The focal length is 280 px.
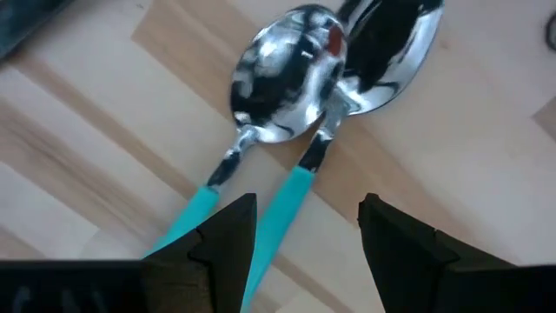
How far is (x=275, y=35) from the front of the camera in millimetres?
102

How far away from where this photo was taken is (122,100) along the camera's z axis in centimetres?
12.3

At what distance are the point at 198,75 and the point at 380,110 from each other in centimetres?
7.9

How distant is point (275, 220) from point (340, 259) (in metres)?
0.044

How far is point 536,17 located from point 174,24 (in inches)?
5.65

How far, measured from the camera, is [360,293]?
14.8 centimetres

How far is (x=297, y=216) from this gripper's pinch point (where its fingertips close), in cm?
2.9

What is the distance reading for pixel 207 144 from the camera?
127 mm

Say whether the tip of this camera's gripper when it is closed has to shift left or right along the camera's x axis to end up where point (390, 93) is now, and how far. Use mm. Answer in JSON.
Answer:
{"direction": "right", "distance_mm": 33}

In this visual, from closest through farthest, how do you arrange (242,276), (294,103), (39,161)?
(242,276) < (294,103) < (39,161)

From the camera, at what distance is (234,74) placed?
4.40 inches

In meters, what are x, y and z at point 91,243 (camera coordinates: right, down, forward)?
(-0.097, 0.044, 0.143)

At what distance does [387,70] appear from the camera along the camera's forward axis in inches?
4.26

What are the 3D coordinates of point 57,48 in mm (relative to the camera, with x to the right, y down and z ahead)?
(-94, -46, 117)

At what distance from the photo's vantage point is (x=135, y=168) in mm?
131

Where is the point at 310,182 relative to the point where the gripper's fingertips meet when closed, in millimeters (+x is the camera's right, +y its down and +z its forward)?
(2, -8, 12)

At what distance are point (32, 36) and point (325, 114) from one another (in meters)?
0.125

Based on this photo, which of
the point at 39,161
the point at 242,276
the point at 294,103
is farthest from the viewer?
the point at 39,161

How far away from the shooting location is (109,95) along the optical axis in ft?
0.400

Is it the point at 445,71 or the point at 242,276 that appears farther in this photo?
the point at 445,71

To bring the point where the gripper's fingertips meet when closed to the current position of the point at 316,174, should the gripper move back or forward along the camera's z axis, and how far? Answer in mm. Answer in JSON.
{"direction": "forward", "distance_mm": 21}

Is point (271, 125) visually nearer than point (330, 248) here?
Yes

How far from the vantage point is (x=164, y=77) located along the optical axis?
0.392ft

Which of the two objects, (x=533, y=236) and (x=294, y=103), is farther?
(x=533, y=236)

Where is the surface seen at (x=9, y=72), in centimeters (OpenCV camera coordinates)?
(-11.7, -3.6, 12.0)

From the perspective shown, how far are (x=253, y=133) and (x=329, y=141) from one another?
0.032 meters

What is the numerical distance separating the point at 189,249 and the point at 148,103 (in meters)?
0.083
